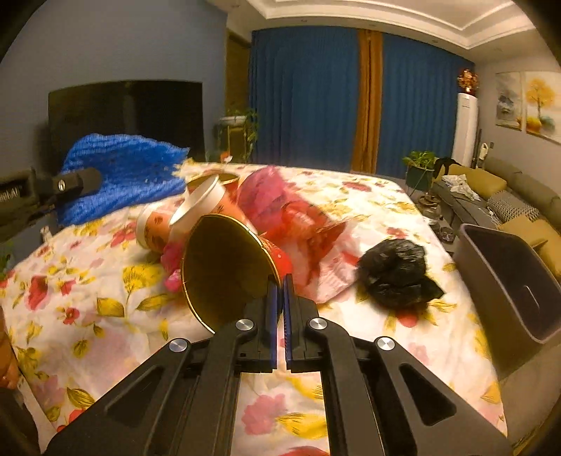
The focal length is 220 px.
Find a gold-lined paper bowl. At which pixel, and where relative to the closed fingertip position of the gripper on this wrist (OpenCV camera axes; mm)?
(224, 270), offset (-39, -8, 19)

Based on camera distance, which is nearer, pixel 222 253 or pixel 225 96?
pixel 222 253

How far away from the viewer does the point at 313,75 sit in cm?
261.3

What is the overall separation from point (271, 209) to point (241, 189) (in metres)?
0.055

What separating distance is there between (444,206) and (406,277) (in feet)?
7.706

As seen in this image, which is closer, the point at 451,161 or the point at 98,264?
the point at 98,264

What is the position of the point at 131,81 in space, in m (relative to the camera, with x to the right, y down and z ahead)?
(-0.957, -0.970, 0.916)

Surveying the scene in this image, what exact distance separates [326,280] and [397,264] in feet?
0.257

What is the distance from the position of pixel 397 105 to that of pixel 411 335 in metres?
3.412

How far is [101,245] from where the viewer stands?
292mm

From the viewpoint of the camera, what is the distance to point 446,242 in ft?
2.967

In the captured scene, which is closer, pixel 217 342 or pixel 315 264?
pixel 217 342

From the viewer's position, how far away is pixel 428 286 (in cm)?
18.1

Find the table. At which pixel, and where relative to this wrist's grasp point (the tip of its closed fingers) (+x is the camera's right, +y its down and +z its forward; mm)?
(105, 315), offset (-197, 61, 44)

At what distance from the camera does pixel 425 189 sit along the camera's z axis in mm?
1180

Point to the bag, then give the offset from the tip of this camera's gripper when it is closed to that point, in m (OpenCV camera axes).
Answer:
[396,273], offset (0.122, 0.009, 0.070)

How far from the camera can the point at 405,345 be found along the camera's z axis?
0.524 feet

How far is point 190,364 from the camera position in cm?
6.1

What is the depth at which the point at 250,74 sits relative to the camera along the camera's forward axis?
2813 millimetres

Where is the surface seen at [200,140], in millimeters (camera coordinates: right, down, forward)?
(-742, -854, 1849)
